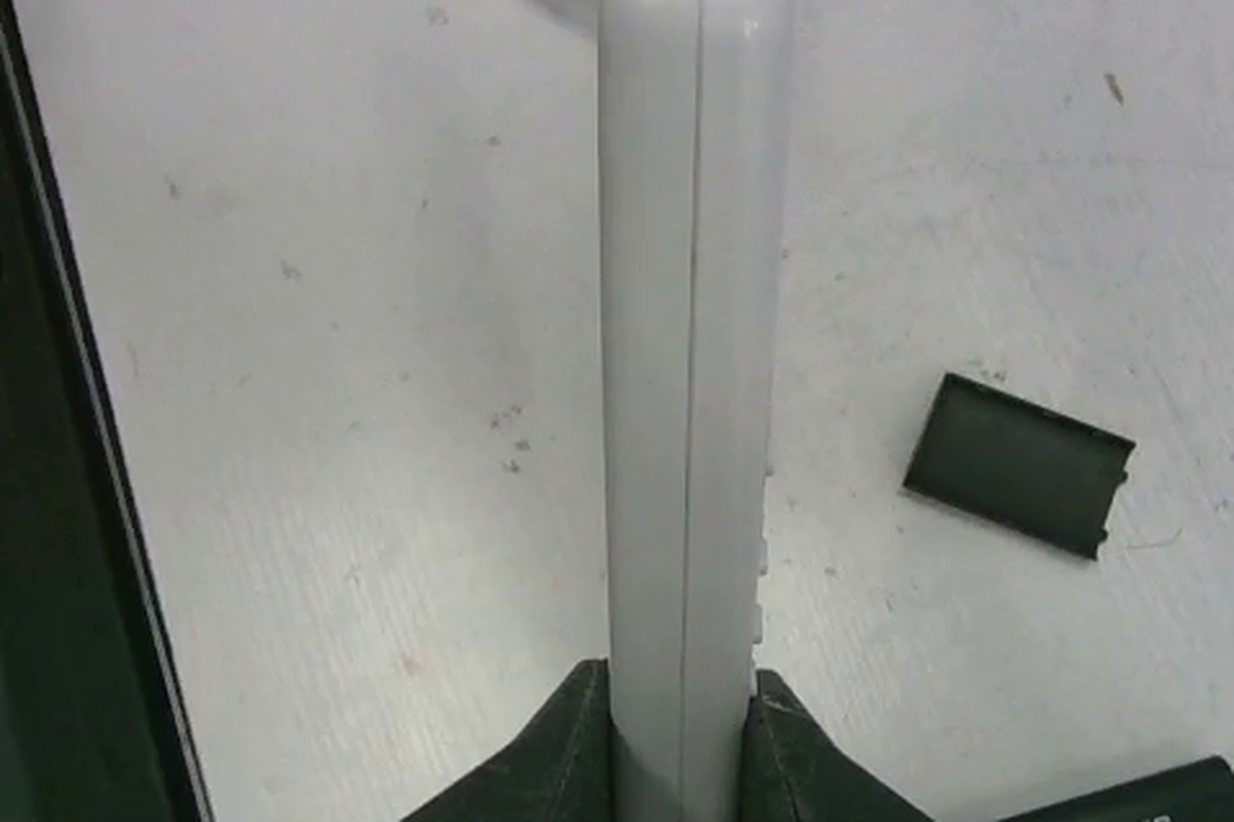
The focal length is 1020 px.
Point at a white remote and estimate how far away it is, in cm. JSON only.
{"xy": [691, 21], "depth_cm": 8.1}
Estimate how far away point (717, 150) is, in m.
0.086
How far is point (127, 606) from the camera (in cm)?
30.5
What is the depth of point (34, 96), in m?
0.342
